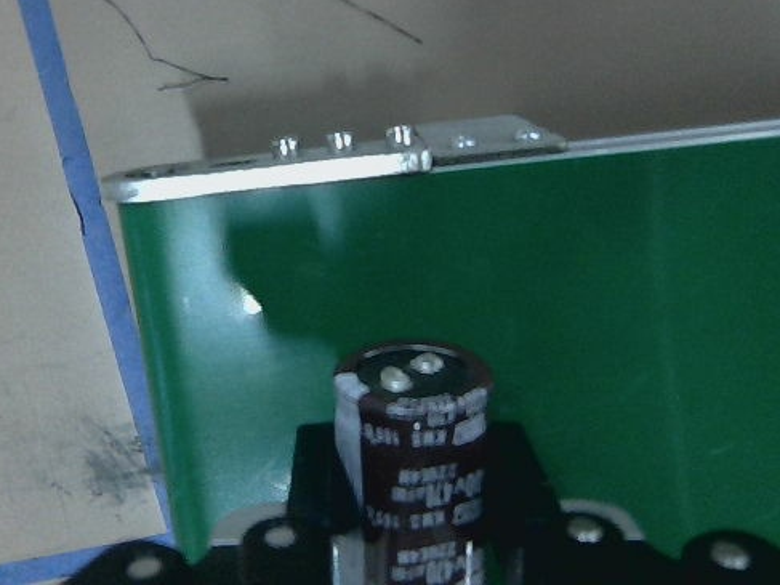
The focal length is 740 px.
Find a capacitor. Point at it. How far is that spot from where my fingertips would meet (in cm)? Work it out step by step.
Where the fingertips would meet: at (407, 469), depth ≈ 16.0 cm
Capacitor: at (412, 399), depth ≈ 13.5 cm
Forward = object depth - fingertip depth = 13.5 - 16.0 = -2.5 cm
Right of the fingertips ≈ -0.1 cm
Down from the fingertips ≈ -2.2 cm
Distance = √(forward² + right² + down²) = √((-2.5)² + (-0.1)² + (-2.2)²) = 3.3 cm
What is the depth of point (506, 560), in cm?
13.0
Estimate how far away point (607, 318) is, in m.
0.186
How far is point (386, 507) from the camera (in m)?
0.135
